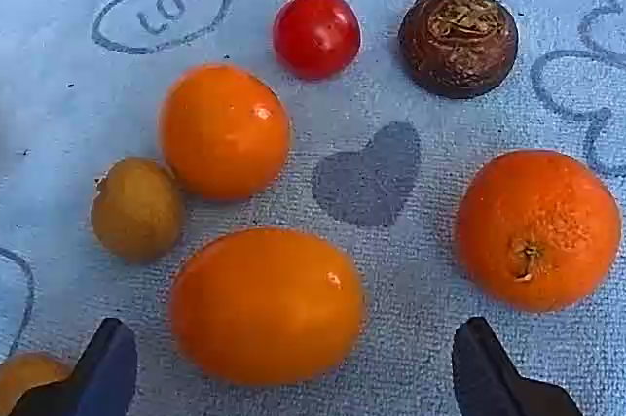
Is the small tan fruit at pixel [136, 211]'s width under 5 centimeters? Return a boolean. true
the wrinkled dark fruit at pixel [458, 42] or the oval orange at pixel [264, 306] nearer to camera the oval orange
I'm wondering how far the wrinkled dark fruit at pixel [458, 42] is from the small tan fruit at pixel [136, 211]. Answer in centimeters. 10.5 centimeters
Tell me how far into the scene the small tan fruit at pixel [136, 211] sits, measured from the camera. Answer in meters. 0.156 meters
